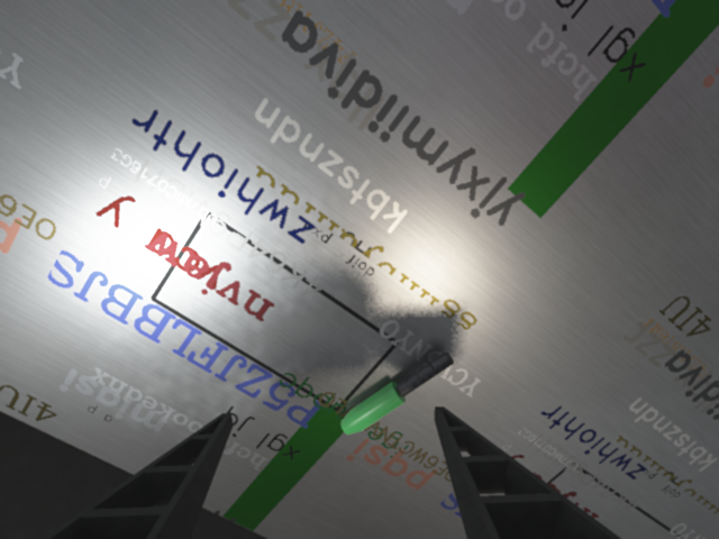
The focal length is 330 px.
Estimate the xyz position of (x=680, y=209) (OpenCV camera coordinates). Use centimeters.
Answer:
(13.7, -2.6, 14.2)

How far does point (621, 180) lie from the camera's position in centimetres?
13.8

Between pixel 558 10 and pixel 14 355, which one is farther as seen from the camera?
pixel 14 355

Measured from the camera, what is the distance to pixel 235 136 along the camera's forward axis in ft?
0.42

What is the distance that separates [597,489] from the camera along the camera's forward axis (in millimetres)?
191

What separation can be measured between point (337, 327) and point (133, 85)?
0.12 metres

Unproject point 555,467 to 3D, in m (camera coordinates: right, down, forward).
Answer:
(0.108, 0.109, 0.185)

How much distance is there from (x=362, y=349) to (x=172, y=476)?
0.278 ft

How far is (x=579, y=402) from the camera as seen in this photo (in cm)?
17.2

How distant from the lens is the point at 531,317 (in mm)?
156

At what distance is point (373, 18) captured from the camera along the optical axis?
0.12 metres

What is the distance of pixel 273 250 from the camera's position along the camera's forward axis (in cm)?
14.3

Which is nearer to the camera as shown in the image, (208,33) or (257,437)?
(208,33)

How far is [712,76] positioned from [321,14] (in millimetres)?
149

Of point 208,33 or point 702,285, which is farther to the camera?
point 702,285

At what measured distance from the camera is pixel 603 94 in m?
0.13

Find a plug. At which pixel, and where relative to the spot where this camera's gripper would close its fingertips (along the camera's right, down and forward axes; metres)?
(391, 396), offset (0.026, -0.003, 0.013)

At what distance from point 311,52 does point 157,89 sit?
0.06 meters
